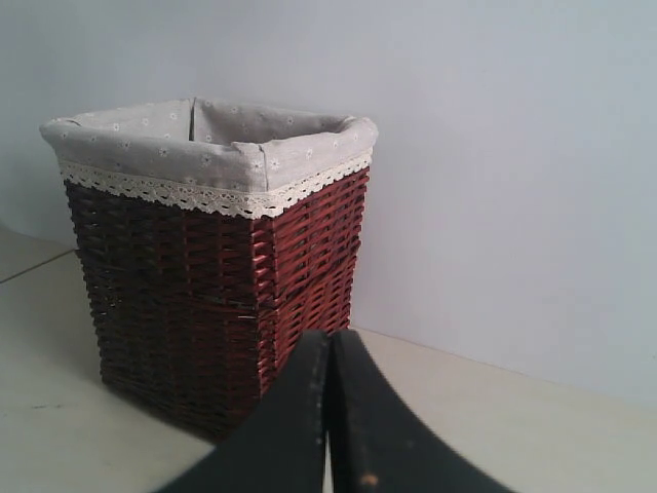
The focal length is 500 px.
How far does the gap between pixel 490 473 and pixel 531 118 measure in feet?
1.340

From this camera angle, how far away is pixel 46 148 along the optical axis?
100.0cm

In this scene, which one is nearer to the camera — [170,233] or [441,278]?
[170,233]

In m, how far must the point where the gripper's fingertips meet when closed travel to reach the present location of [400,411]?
0.040

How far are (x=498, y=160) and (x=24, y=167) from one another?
37.16 inches

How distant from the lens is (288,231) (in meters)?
0.484

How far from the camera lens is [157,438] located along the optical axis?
2.027 feet

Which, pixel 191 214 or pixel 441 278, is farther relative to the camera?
pixel 441 278

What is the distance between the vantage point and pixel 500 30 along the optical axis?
0.571 metres

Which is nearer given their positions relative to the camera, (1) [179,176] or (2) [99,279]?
(1) [179,176]

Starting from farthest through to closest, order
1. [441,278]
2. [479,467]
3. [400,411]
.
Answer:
[441,278]
[479,467]
[400,411]

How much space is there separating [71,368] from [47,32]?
566 mm

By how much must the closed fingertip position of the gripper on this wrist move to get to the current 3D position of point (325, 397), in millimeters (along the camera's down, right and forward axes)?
(1, 0, -23)

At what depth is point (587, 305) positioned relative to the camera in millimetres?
650

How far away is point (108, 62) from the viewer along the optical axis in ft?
2.760

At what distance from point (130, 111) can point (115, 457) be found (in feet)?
1.348

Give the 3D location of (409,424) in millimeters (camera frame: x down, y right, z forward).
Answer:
(30, 13, 78)

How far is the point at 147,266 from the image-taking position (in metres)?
0.537

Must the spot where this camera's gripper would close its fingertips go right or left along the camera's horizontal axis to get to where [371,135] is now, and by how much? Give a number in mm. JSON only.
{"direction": "right", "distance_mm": 52}

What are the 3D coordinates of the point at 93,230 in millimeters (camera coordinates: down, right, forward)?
(4, -254, 556)

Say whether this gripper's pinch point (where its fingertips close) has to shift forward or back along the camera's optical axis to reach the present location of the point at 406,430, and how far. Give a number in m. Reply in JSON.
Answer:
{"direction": "back", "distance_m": 0.044}

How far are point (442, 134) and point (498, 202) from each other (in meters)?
0.113

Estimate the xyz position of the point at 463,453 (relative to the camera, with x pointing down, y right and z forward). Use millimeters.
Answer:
(267, 161, 601)

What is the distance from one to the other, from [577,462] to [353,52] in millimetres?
561

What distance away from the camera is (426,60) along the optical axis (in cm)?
61.8

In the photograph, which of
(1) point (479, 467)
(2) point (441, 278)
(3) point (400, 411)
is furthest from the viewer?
(2) point (441, 278)

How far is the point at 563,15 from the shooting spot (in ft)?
1.770
